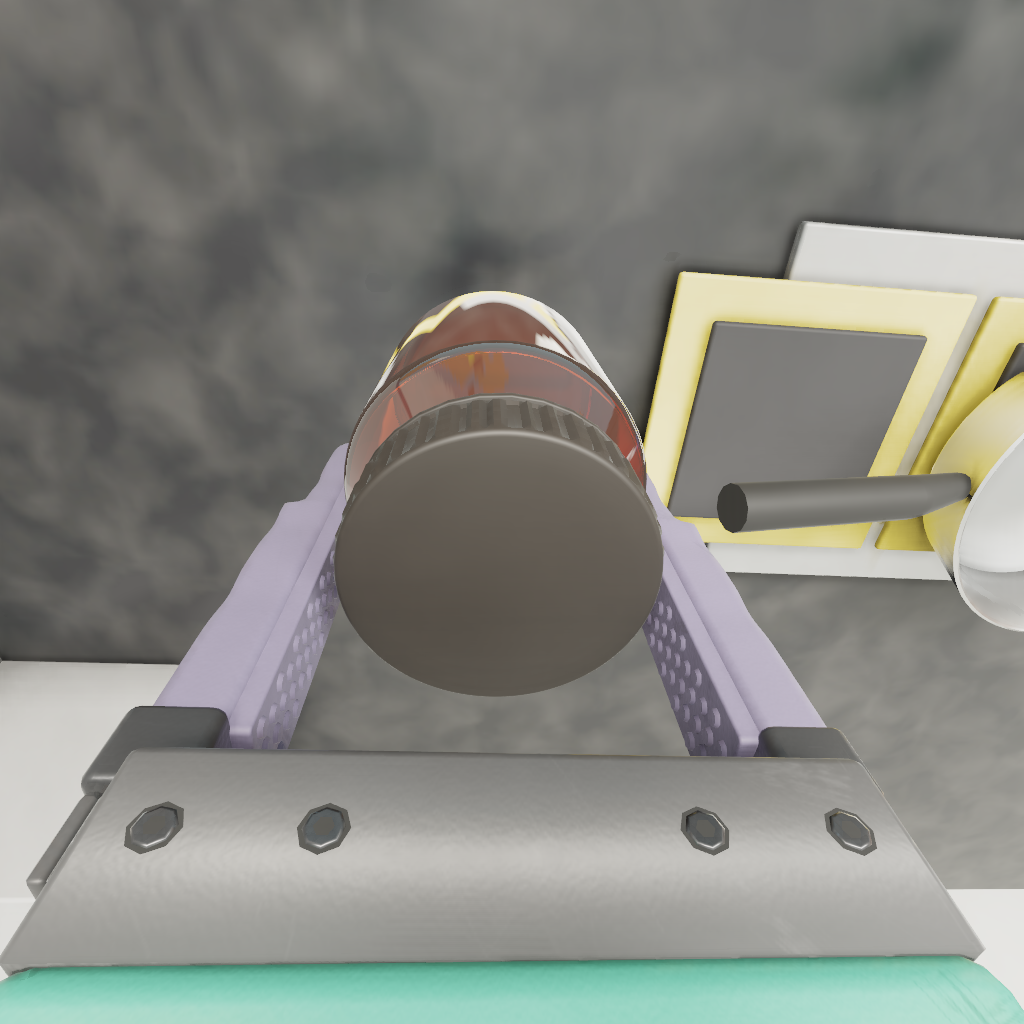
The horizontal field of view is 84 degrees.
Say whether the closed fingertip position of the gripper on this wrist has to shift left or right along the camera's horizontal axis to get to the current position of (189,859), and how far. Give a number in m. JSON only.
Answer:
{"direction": "left", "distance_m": 0.022}

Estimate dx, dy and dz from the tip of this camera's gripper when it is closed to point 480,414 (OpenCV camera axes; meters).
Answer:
(0.001, -0.005, -0.079)

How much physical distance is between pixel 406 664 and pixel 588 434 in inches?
2.16

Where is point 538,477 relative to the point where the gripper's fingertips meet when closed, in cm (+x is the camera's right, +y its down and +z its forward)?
(1.0, 0.5, -8.0)

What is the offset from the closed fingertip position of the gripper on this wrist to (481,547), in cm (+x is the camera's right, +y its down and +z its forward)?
(0.1, 1.7, -7.4)

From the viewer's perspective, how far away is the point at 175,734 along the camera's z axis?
2.70 inches

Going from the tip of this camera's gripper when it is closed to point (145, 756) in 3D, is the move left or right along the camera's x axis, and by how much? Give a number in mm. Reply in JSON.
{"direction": "left", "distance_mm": 31}

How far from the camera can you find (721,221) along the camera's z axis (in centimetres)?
26.5

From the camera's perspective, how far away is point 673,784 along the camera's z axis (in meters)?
0.060

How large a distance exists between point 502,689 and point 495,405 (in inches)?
2.20

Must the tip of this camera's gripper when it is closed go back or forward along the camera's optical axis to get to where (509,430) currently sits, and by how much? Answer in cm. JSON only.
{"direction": "back", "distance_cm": 8.3}

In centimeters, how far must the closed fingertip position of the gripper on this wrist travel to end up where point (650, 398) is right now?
17.0

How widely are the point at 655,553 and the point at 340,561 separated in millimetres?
53

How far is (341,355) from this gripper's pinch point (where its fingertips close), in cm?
16.2

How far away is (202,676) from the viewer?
80 millimetres

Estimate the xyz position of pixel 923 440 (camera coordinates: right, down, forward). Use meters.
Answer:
(0.233, -0.041, 0.318)

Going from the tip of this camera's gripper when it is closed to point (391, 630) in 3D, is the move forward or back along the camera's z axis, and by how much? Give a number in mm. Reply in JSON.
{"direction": "back", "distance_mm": 66}

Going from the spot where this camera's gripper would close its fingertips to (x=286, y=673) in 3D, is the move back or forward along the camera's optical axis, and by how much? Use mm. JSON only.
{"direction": "back", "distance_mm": 80}

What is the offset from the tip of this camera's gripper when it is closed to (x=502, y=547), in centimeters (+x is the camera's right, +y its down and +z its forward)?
(0.5, 1.7, -7.4)

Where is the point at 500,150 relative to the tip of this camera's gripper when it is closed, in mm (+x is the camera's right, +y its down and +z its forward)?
(1, -148, 79)
